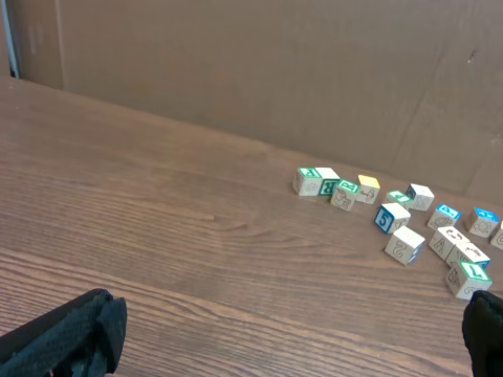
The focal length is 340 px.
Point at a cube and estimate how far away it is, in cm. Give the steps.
Pixel: (467, 279)
Edge pixels: (450, 289), (483, 269)
Apparent size = √((483 - 450)² + (289 - 269)²) = 39 px
Real size ≈ 4.2 cm
Distance = focal length · real size / apparent size = 340 · 4.2 / 39 = 36.6 cm
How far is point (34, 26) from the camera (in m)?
0.621
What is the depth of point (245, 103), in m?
0.611
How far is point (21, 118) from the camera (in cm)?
49.4
